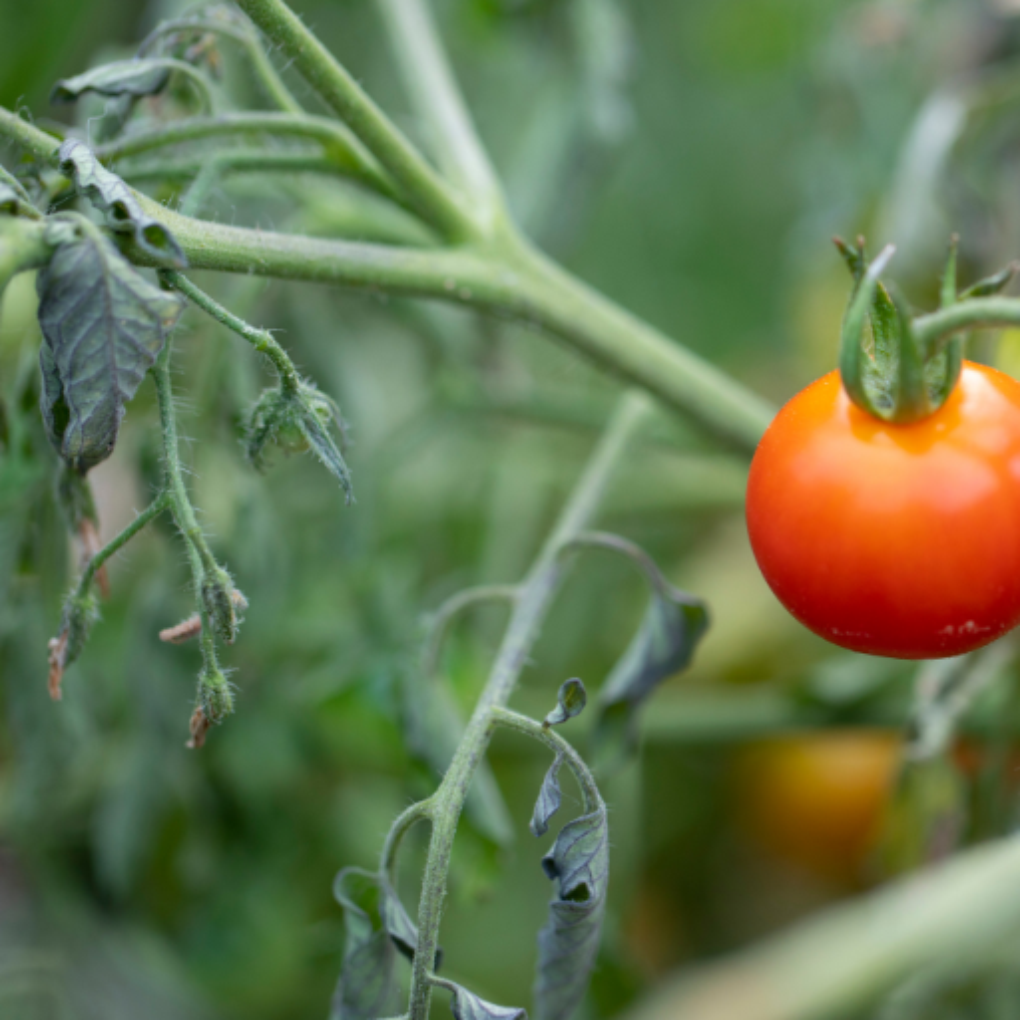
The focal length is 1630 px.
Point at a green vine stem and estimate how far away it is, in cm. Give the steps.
Location: (184, 503)
Edge pixels: (168, 339), (216, 674)
Apparent size = √((216 - 168)² + (674 - 339)²) = 338 px
Actual size ≈ 3.9 cm
Depth = focal length × actual size / apparent size = 1630 × 3.9 / 338 = 18.8 cm
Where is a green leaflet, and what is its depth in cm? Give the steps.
Location: (94, 339)
Edge pixels: (86, 471), (100, 234)
Apparent size = √((100 - 86)² + (471 - 234)²) = 237 px
Actual size ≈ 2.6 cm
Depth = focal length × actual size / apparent size = 1630 × 2.6 / 237 = 17.9 cm
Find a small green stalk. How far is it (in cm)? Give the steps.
Location: (238, 327)
Edge pixels: (162, 269), (299, 379)
Apparent size = √((299 - 162)² + (379 - 269)²) = 176 px
Actual size ≈ 2.0 cm
Depth = focal length × actual size / apparent size = 1630 × 2.0 / 176 = 18.5 cm
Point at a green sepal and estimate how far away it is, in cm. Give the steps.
Location: (297, 429)
Edge pixels: (255, 403), (349, 471)
Apparent size = √((349 - 255)² + (471 - 403)²) = 116 px
Actual size ≈ 1.4 cm
Depth = focal length × actual size / apparent size = 1630 × 1.4 / 116 = 19.7 cm
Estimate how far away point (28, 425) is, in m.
0.24
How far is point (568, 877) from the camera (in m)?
0.20
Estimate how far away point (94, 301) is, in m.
0.18
